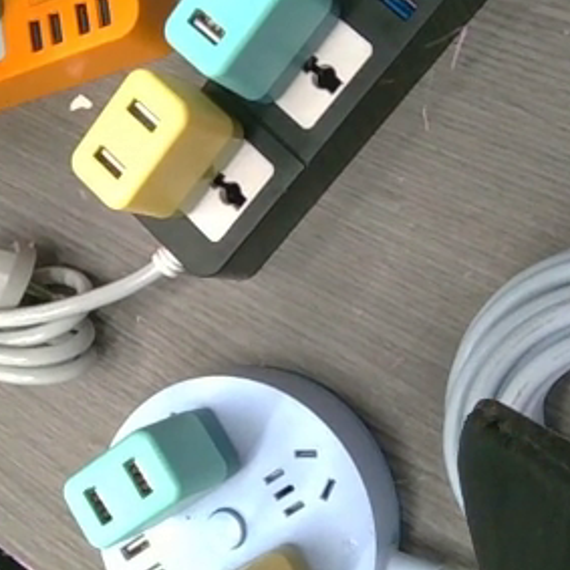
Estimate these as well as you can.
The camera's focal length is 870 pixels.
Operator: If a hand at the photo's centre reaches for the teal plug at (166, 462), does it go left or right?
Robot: Left.
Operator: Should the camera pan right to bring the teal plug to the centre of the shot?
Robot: No.
